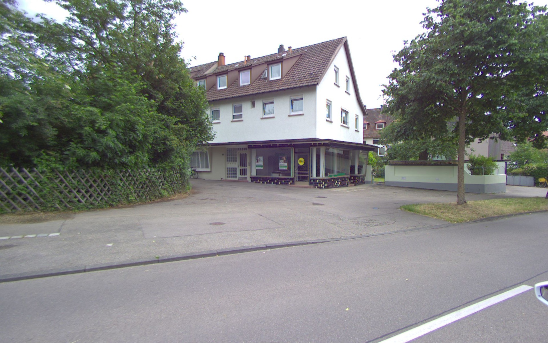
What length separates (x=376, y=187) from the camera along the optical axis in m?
18.4

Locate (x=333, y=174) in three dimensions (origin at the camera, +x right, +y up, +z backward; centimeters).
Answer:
(382, -6, -1882)

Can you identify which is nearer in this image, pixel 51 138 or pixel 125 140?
pixel 51 138

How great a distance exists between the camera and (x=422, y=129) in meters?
11.9

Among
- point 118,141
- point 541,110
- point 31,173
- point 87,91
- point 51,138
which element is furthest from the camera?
point 541,110

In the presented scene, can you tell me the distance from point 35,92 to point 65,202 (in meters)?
3.63

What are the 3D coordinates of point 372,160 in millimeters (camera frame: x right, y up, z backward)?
(12631, 1599, -36631)

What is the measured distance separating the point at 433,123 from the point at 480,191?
32.8 feet

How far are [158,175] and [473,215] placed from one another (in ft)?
38.2

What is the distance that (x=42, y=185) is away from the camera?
7.72 m

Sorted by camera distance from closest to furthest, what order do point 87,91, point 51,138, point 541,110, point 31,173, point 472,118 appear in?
1. point 31,173
2. point 51,138
3. point 87,91
4. point 472,118
5. point 541,110

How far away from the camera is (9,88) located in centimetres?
798

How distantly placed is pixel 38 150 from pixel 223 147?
1416 cm

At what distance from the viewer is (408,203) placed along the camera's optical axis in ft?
35.1

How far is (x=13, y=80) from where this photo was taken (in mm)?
8432

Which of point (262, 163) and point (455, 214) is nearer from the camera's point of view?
point (455, 214)

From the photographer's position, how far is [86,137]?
862cm

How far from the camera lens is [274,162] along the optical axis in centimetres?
2273

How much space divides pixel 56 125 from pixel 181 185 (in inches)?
213

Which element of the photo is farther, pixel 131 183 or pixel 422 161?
pixel 422 161

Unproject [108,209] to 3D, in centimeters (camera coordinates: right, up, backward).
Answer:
(-492, -100, -826)

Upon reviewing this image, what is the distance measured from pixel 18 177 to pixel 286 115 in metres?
14.0

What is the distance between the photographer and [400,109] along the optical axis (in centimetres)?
1196
